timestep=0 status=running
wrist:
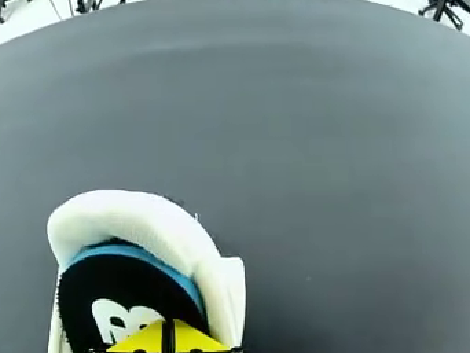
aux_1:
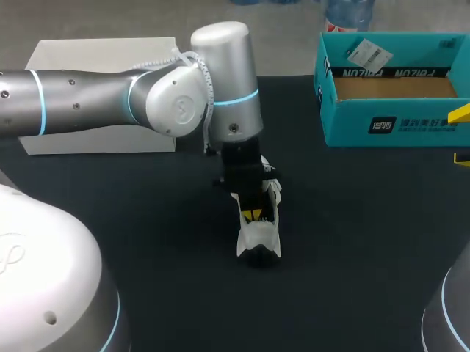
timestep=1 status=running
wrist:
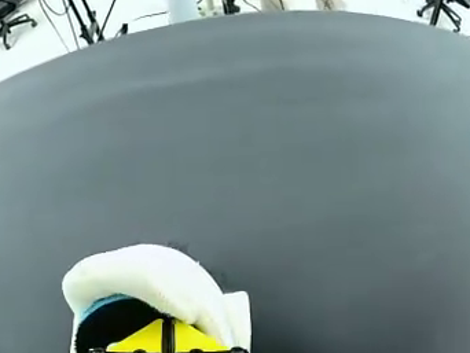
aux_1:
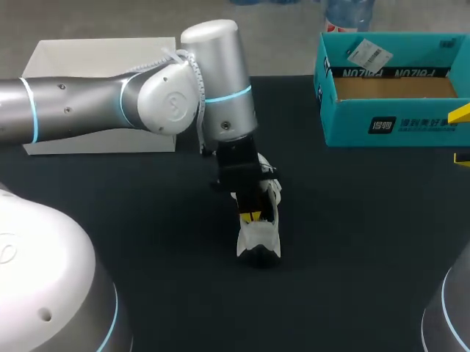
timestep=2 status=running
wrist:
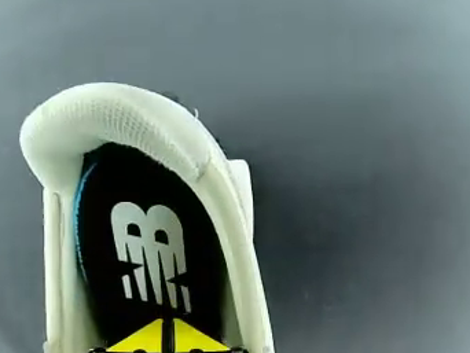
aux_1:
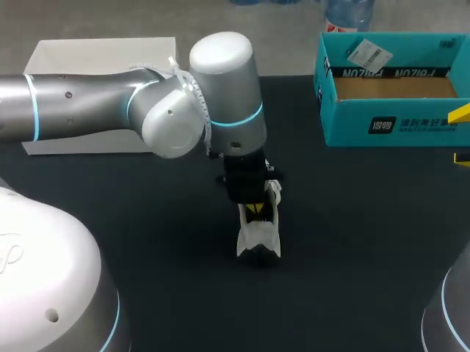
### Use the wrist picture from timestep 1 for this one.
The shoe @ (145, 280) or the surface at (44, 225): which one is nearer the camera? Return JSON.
{"value": "shoe @ (145, 280)"}

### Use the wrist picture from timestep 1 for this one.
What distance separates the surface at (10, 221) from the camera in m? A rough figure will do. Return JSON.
{"value_m": 0.22}

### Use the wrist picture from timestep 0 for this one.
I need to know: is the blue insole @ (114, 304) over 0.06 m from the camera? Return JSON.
{"value": true}

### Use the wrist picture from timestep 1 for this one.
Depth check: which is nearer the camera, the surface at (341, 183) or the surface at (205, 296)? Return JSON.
{"value": "surface at (205, 296)"}

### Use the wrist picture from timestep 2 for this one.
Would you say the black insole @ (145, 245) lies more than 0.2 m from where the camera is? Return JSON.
{"value": false}

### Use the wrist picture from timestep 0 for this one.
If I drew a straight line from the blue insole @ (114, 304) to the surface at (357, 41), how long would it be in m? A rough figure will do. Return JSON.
{"value_m": 0.36}

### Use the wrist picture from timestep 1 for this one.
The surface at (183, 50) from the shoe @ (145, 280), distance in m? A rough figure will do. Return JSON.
{"value_m": 0.31}

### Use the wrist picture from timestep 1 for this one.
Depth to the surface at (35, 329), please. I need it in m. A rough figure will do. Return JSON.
{"value_m": 0.17}

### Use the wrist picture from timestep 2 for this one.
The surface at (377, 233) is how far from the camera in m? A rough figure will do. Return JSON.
{"value_m": 0.18}

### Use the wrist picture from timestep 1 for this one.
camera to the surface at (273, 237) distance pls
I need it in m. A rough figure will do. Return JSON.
{"value_m": 0.21}

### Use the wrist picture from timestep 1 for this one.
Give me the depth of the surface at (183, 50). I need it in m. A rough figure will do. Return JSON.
{"value_m": 0.33}

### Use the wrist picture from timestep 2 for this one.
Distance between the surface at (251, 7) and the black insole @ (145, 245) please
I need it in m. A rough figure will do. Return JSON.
{"value_m": 0.20}

